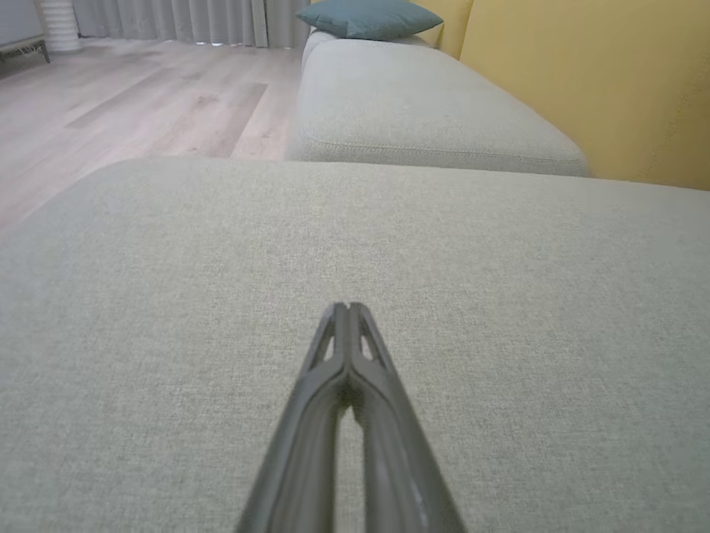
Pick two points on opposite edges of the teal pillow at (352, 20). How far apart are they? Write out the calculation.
Actual size ≈ 61.3 cm
Endpoints: (302, 20), (442, 20)
Size in the image = 442 - 302 = 140 px
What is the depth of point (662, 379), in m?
0.215
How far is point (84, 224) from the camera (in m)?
0.312
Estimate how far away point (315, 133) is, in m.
0.620
